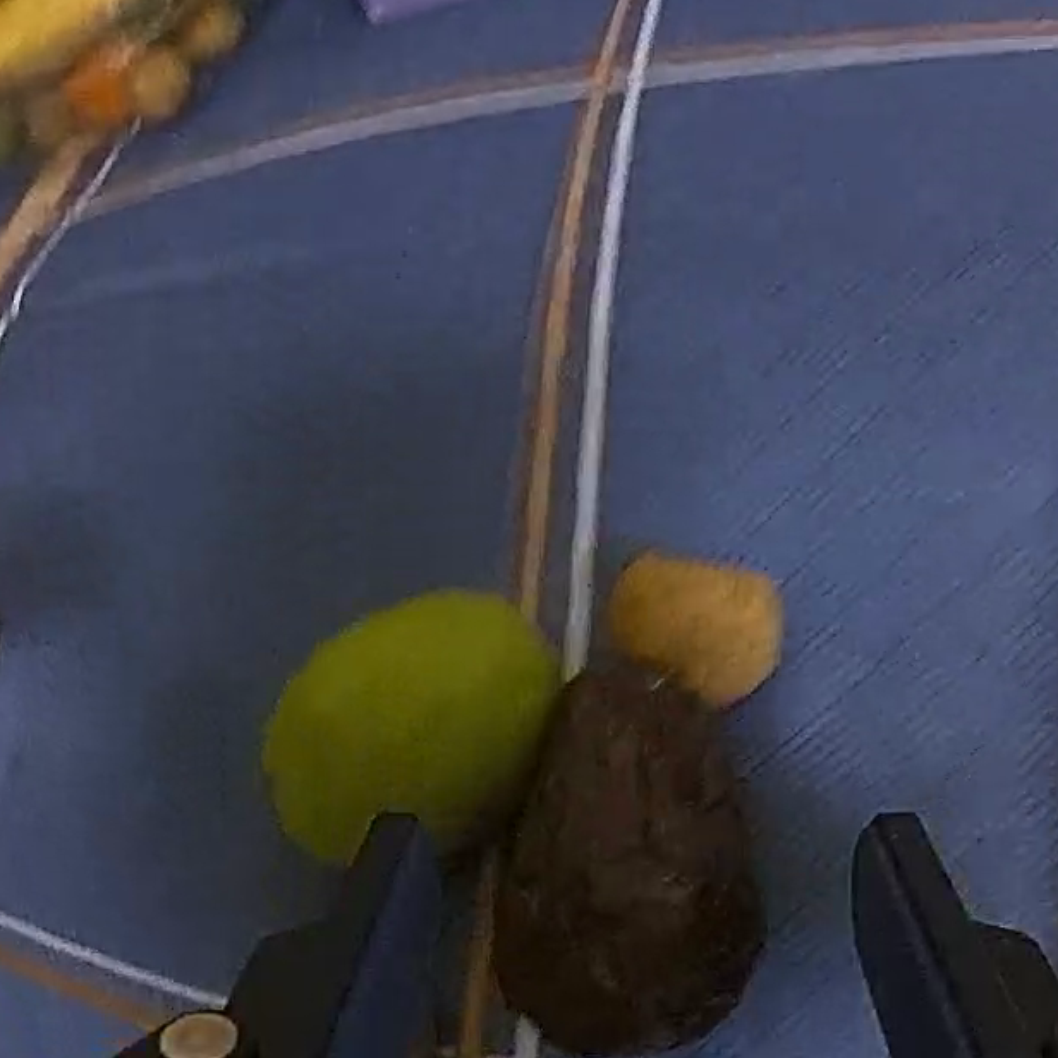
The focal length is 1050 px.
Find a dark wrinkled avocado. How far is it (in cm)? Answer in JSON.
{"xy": [626, 895], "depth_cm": 13.1}
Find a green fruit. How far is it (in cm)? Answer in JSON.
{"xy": [416, 710], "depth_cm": 15.0}
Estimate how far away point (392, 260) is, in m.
0.242
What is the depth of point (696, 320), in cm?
20.6
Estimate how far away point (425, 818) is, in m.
0.151
